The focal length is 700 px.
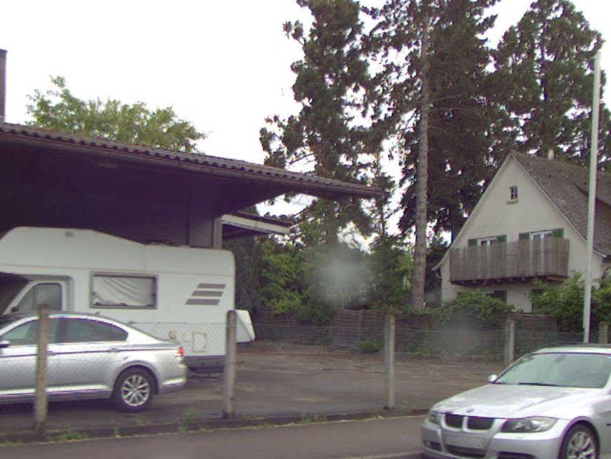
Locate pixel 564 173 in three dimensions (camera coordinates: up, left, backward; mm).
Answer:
(2511, -12545, -37645)

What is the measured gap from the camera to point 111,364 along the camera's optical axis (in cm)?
986

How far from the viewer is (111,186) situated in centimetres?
1563

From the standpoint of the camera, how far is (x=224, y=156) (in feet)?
45.3

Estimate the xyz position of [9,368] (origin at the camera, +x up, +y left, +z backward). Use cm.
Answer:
(-179, 402, -887)

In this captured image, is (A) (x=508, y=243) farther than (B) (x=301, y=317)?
No

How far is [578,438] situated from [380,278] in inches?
1781

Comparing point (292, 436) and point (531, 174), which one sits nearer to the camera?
point (292, 436)

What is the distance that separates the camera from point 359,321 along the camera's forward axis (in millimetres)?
35549

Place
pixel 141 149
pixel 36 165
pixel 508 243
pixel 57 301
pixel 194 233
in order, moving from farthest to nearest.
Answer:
1. pixel 508 243
2. pixel 194 233
3. pixel 36 165
4. pixel 57 301
5. pixel 141 149

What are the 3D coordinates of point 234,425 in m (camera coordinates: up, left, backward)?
(-2.57, 0.97, -9.32)

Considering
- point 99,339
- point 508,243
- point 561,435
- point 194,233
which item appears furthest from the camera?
point 508,243

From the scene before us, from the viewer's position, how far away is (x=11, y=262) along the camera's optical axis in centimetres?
1117

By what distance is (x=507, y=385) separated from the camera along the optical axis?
8.20 meters

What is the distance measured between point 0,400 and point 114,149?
13.2 ft

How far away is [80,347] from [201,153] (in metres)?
4.75

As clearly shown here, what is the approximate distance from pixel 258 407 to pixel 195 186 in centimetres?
804

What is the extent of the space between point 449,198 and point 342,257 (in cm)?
1450

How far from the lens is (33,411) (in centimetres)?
799

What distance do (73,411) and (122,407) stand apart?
1005 mm

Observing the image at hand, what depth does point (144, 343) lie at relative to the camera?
33.5 feet

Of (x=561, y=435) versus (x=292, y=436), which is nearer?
(x=561, y=435)

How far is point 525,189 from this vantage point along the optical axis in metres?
35.7
